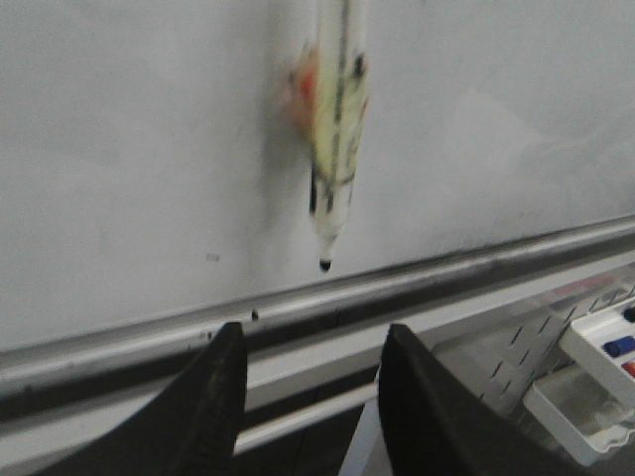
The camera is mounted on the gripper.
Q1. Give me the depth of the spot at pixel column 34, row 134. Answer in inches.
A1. 5.2

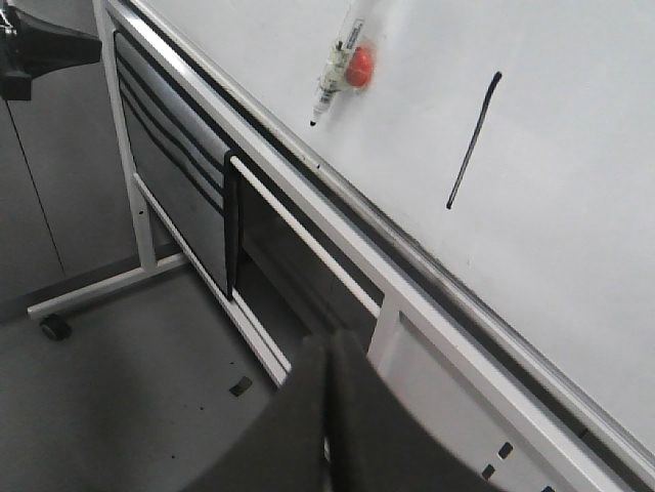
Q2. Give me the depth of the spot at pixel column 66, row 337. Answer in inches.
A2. 50.3

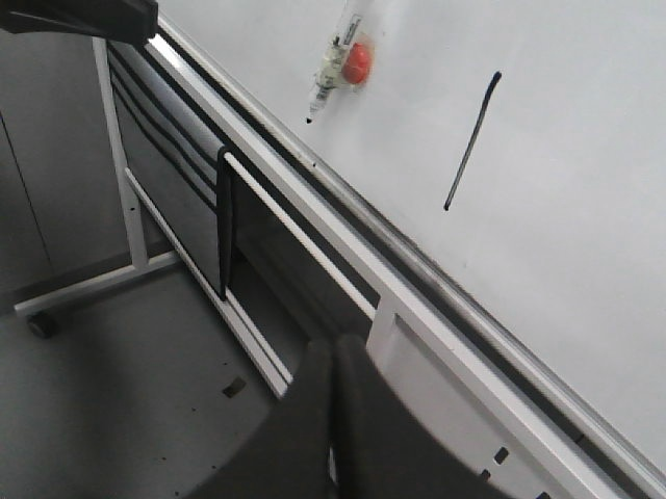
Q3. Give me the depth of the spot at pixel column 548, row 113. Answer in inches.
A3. 10.4

